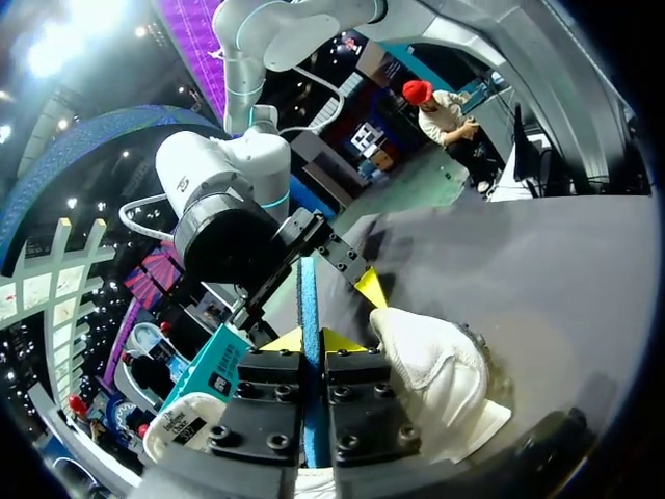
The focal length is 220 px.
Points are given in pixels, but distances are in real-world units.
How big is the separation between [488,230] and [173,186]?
1.293ft

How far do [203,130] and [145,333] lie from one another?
4.938 metres

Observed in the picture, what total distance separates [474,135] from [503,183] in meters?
1.193

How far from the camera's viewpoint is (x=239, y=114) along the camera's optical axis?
0.447 metres

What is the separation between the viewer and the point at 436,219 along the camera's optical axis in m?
0.363

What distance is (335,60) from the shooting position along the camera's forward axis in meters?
3.710

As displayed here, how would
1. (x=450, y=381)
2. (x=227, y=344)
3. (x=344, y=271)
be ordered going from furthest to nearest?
(x=227, y=344) > (x=344, y=271) > (x=450, y=381)

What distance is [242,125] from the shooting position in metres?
0.489

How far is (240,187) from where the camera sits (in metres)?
0.230

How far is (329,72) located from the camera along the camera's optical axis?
394.0 cm

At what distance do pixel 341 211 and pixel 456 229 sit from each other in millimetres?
5201

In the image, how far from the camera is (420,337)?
0.302 feet

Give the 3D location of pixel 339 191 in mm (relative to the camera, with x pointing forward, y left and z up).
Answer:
(5364, -385, 1421)

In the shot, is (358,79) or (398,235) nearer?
(398,235)

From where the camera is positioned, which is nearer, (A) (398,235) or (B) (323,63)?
(A) (398,235)

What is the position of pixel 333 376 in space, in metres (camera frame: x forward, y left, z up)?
(0.072, -0.003, -0.048)

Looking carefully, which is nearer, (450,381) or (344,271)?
(450,381)

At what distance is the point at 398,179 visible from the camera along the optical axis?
158.32 inches

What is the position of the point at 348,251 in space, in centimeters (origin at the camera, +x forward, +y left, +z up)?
(17.1, -1.9, -0.2)

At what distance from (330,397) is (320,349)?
0.035 metres

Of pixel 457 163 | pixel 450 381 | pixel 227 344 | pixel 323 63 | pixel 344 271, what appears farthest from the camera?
pixel 323 63

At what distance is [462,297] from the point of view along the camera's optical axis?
0.197 meters

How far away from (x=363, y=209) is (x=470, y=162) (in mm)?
3037
